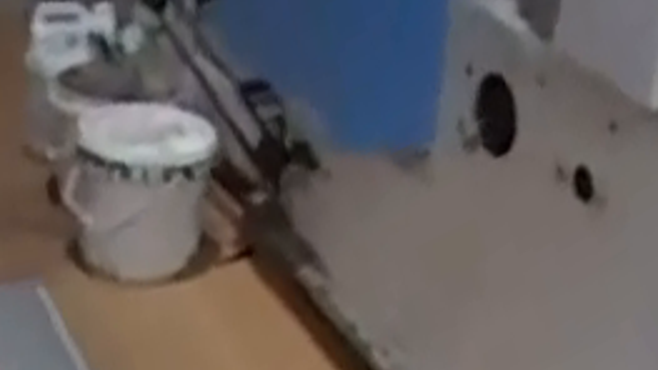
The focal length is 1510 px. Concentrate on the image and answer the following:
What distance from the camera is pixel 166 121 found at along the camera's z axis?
2.84 meters

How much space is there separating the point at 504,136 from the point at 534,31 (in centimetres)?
16.5

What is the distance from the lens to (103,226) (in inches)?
106.37

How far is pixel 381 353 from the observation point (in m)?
2.40

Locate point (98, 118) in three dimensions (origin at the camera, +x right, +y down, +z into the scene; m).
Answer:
(-0.410, -0.119, 2.753)

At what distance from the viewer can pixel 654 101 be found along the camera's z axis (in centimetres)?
181.2

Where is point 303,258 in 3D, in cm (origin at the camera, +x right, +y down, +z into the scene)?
(-4.3, 12.8, 264.6)

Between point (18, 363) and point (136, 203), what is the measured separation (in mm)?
1320

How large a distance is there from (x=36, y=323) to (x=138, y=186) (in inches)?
52.01

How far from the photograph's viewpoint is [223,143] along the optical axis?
2799mm

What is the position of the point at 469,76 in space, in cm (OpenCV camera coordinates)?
(20.5, -16.0, 221.3)

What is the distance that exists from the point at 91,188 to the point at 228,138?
1.060ft

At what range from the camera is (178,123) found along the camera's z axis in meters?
2.82

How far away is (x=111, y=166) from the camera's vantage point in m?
2.63

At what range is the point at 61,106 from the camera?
286.1cm

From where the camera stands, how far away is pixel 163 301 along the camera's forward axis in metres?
2.61
